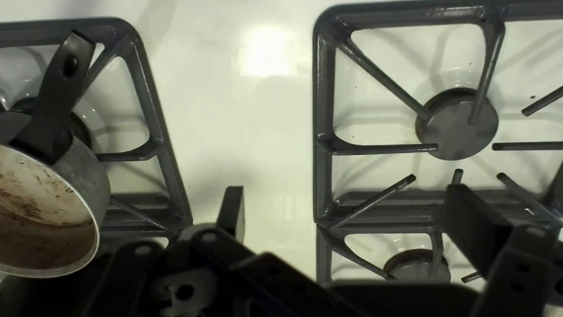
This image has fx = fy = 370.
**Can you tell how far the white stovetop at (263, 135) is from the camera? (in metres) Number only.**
0.36

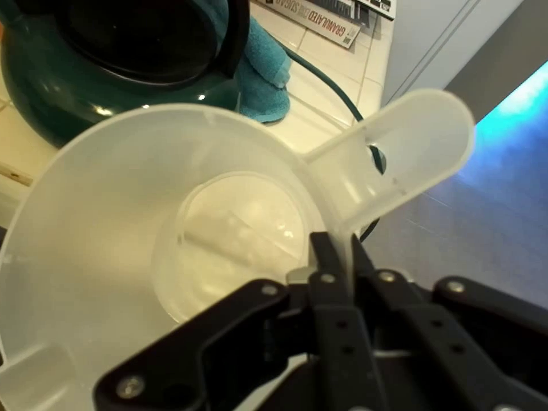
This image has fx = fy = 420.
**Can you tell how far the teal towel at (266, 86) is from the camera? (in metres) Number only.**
0.48

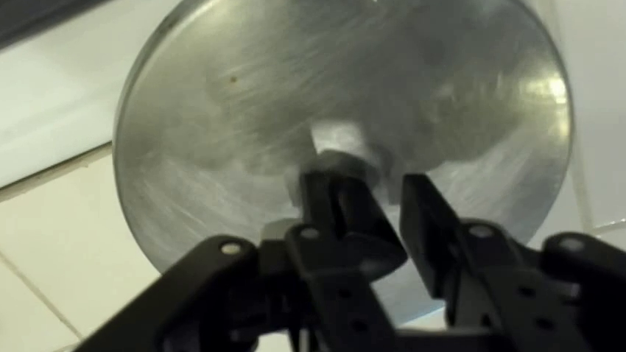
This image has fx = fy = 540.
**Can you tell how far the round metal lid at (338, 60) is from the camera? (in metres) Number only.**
0.15

